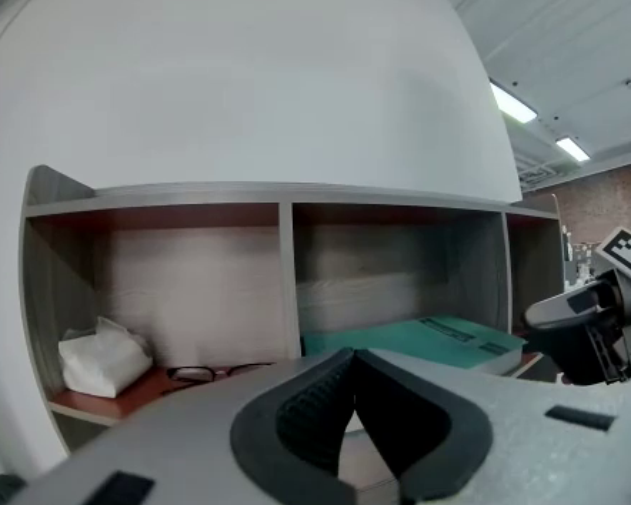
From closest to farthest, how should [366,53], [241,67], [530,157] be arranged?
1. [241,67]
2. [366,53]
3. [530,157]

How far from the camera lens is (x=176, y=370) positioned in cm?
23.2

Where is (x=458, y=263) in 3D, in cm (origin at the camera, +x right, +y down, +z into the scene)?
(25.4, 2.1, 33.1)

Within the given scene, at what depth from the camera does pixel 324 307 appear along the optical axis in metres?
0.321

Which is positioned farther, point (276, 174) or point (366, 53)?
point (366, 53)

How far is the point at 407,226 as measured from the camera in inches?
13.97

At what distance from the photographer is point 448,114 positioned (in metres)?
0.392

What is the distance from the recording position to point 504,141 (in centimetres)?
43.3

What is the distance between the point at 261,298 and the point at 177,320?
12.7 cm

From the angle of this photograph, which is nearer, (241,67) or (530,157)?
(241,67)

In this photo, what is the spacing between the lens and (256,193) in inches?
7.40

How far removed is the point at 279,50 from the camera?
32.3 centimetres

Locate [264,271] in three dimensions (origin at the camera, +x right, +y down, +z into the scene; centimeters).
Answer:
(-7.3, 2.8, 31.0)

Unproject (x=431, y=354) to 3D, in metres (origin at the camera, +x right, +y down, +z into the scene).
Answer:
(0.127, 0.117, 0.206)

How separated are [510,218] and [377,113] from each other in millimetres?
321

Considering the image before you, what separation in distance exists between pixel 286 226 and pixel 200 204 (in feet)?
0.267

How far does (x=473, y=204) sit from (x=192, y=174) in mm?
403

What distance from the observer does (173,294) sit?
28.3 centimetres

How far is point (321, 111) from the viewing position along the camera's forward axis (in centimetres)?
33.5

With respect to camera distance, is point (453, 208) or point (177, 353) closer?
point (453, 208)

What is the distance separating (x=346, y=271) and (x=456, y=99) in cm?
52.5

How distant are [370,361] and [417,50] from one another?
0.690 m

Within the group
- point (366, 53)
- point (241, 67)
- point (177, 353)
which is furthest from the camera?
point (366, 53)
